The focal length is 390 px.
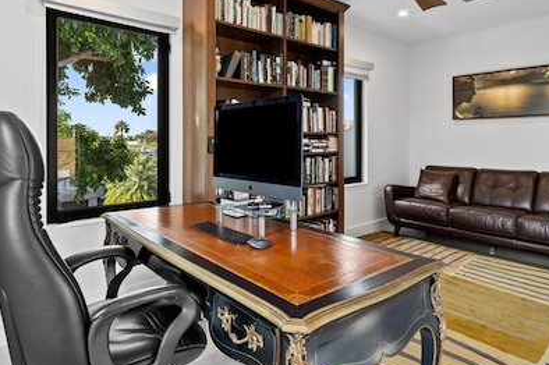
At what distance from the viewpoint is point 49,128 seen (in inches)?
93.8

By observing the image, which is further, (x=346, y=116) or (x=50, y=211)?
(x=346, y=116)

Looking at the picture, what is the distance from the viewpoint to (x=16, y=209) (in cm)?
101

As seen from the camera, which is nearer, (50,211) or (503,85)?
(50,211)

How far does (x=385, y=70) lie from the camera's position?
5.01 meters

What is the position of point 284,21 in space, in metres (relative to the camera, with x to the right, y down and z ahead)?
(0.08, -1.37, 3.16)

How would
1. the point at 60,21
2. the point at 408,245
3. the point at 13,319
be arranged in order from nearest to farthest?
the point at 13,319, the point at 60,21, the point at 408,245

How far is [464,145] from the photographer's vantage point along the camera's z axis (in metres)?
4.99

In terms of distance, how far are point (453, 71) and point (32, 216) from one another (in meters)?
5.18

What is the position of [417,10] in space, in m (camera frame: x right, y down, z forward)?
(1.47, -1.80, 3.93)

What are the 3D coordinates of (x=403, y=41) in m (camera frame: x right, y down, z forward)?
(1.73, -1.93, 5.15)

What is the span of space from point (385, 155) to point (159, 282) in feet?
11.2

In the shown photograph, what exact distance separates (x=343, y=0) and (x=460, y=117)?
2.33 meters

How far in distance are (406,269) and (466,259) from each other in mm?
3133

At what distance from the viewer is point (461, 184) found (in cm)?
470

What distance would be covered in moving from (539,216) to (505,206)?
19.2 inches

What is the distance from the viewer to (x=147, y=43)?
2819 mm

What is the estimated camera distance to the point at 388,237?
4793 mm

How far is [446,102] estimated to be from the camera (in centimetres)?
510

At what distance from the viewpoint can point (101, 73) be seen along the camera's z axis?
2.62m

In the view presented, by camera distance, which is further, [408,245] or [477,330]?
[408,245]

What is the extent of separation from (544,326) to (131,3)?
351cm

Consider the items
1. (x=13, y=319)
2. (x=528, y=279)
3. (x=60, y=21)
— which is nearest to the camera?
(x=13, y=319)
